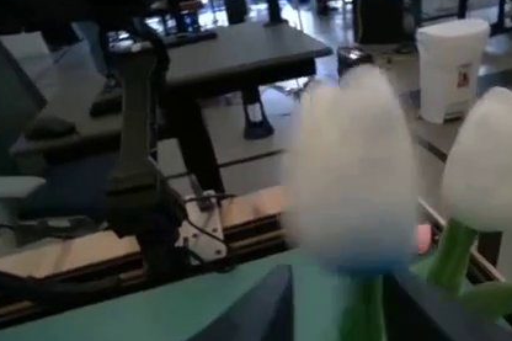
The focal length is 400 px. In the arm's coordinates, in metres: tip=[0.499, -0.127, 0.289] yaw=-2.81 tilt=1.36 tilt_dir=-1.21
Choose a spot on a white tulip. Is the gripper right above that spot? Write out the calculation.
White tulip: pixel (352, 174)
Going straight down, the gripper lands at: (342, 280)
Error right in the image ≈ 0.005 m
Error up in the image ≈ 0.000 m
Image right, in the arm's axes = (cos(yaw), sin(yaw)) = (cos(-2.81), sin(-2.81)) = (-0.946, -0.326)
Image up, in the arm's axes = (-sin(yaw), cos(yaw)) = (0.326, -0.946)
Move = error right × image right + error up × image up = 0.005 × (-0.946, -0.326) + 0.000 × (0.326, -0.946) = (-0.005, -0.002) m
New position = tip + move = (0.499, -0.127) + (-0.005, -0.002) = (0.494, -0.129) m
Length of the move = √((-0.005)² + (-0.002)²) = 0.005 m
Lined up (within 0.02 m)? 0.005 < 0.02, so yes
